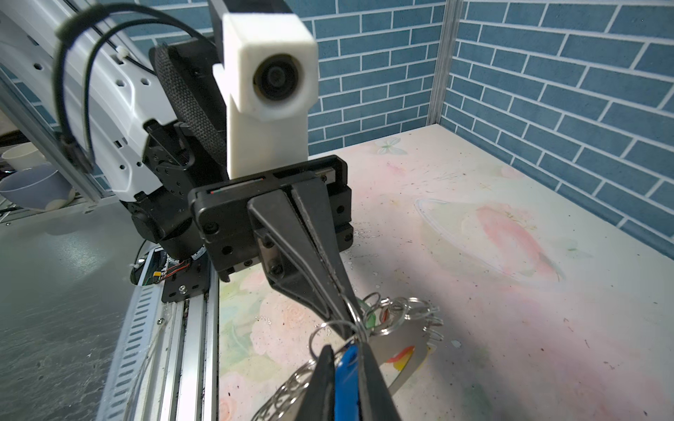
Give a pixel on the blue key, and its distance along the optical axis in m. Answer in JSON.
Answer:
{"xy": [347, 375], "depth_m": 0.073}

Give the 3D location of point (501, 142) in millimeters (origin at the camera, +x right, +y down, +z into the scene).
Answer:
(429, -198, 642)

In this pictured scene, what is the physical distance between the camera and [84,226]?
53.4 cm

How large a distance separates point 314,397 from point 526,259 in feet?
1.535

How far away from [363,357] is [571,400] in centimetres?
34.9

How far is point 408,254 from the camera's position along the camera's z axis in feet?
1.391

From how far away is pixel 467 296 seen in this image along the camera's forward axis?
1.190 ft

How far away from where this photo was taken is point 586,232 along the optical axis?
0.437 metres

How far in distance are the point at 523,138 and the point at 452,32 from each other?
35.2 cm

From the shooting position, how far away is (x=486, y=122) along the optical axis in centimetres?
67.2

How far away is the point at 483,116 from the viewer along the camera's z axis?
675mm

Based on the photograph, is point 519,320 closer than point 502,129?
Yes

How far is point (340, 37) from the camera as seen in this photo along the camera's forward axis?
607mm

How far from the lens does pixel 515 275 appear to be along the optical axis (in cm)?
38.2

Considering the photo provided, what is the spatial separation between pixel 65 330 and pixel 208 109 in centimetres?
46.0

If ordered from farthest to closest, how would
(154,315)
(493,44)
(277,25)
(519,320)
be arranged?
(493,44) > (154,315) > (519,320) > (277,25)

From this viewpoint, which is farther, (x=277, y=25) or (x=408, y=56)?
(x=408, y=56)

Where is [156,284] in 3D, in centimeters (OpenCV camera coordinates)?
(-32.3, 10.4, 41.1)
